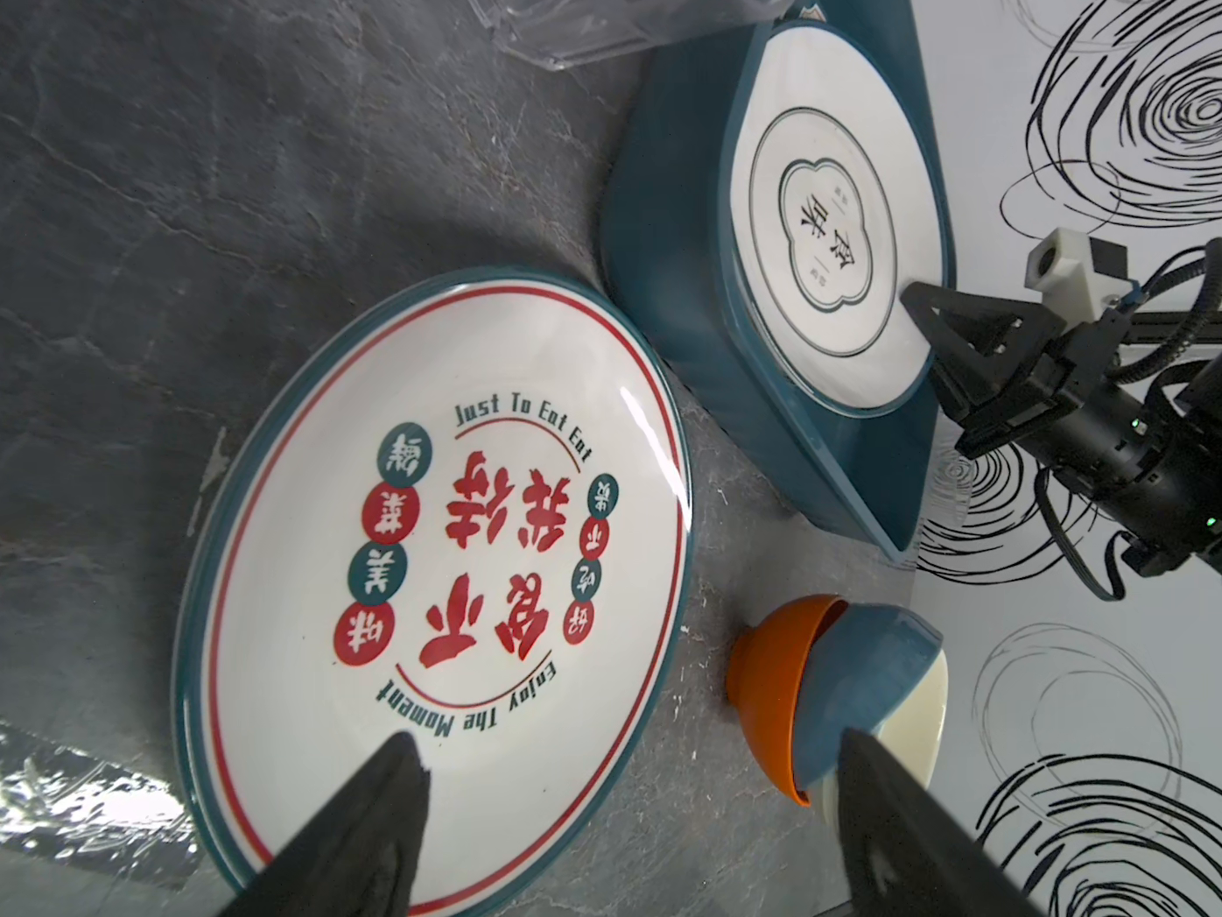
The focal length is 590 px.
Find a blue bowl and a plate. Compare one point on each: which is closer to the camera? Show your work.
Blue bowl: pixel (875, 651), depth ≈ 30.6 cm
Plate: pixel (438, 574), depth ≈ 19.2 cm
Comparison: 19.2 < 30.6
Closer: plate
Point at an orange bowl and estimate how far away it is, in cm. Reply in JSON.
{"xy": [770, 651], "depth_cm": 33.7}
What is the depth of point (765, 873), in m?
0.441
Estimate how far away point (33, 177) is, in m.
0.118
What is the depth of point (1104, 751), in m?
0.646
